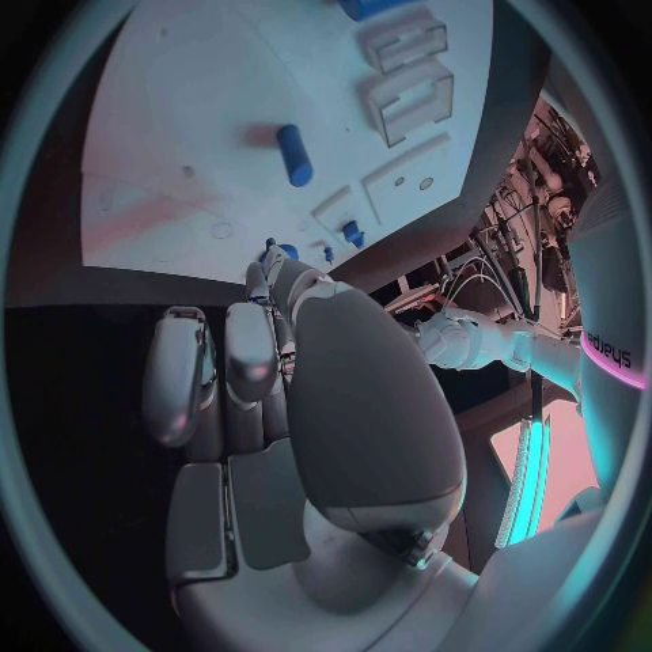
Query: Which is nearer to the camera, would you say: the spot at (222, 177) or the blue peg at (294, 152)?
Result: blue peg at (294, 152)
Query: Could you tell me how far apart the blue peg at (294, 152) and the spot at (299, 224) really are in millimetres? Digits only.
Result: 125
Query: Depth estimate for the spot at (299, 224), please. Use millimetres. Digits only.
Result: 221
